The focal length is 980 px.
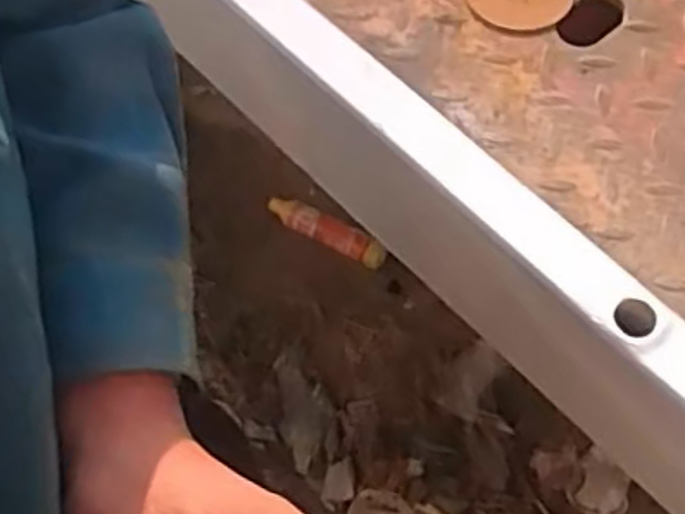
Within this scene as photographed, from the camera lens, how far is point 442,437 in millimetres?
1524

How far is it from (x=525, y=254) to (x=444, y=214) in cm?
5.7

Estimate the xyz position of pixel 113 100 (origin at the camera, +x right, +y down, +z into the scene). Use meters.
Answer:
(-0.093, -0.063, 0.402)

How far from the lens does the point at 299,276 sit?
68.41 inches

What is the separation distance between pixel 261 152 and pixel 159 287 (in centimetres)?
150.4

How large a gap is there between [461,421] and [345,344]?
9.34 inches

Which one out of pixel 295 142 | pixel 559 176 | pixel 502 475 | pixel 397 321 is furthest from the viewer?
pixel 397 321

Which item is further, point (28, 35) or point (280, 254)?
point (280, 254)

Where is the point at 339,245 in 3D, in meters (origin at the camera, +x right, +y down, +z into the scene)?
(-0.006, -0.020, 1.767)

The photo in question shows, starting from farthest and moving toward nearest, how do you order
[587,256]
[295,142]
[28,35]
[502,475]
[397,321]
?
[397,321], [502,475], [295,142], [587,256], [28,35]

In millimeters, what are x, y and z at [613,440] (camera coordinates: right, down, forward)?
(158, 107, 561)

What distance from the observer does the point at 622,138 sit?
2.048ft

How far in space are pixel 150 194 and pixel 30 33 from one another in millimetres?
77

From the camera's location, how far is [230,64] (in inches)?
26.79

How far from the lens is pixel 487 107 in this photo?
641 mm

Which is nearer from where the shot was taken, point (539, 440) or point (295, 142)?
point (295, 142)

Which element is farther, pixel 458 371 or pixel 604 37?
pixel 458 371

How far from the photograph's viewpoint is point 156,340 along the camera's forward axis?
37.3 cm

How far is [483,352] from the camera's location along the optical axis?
5.291 feet

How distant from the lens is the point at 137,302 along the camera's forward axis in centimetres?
37.5

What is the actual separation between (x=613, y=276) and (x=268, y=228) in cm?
133.7

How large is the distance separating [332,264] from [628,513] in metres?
0.655

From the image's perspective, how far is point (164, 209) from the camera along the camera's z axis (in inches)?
15.52
